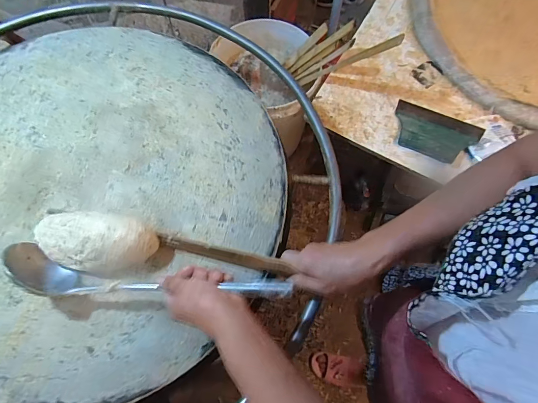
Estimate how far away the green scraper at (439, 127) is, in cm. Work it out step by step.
Edges: (395, 110), (479, 140)
Actual size ≈ 20.3 cm
Size in pixels = √((479 − 395)² + (140 − 110)²) = 89 px
Focal length ≈ 340 px
Depth = focal length × actual size ÷ size in pixels = 340 × 20.3 ÷ 89 = 77.6 cm
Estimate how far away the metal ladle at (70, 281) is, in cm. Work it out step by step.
Edges: (1, 254), (287, 296)
Actual size ≈ 36.6 cm
Size in pixels = √((287 − 1)² + (296 − 254)²) = 289 px
Depth = focal length × actual size ÷ size in pixels = 340 × 36.6 ÷ 289 = 43.1 cm
